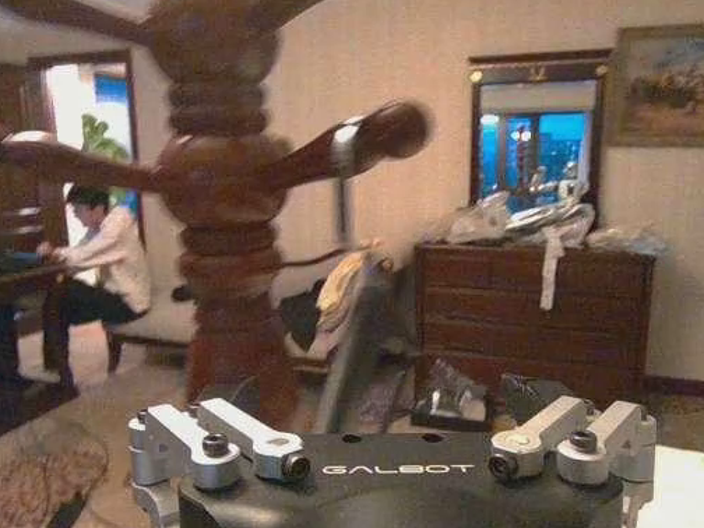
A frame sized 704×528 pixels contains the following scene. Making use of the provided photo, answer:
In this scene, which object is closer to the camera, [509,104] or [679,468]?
[679,468]

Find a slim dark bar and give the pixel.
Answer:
(349, 349)

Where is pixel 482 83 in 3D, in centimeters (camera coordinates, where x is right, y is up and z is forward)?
(75.1, 104.2, 315.0)

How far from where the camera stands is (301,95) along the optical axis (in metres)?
3.58

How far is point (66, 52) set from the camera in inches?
160.76

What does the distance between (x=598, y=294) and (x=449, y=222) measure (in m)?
0.84

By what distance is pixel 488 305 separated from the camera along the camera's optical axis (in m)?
2.93

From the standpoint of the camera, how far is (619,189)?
3.08m

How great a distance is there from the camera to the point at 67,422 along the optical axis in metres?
2.89

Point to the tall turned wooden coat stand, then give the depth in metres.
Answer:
(226,183), 0.348 metres

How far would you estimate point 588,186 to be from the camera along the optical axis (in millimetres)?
3089

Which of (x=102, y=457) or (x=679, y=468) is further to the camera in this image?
(x=102, y=457)

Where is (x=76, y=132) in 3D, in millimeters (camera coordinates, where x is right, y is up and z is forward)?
(-2312, 1109, 4580)

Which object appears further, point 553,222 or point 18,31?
point 18,31

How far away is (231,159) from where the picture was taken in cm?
34.9

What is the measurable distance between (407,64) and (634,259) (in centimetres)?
171.2

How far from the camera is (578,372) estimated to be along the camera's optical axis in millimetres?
2843

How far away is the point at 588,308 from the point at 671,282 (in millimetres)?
699

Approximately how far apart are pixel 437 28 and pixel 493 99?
550mm
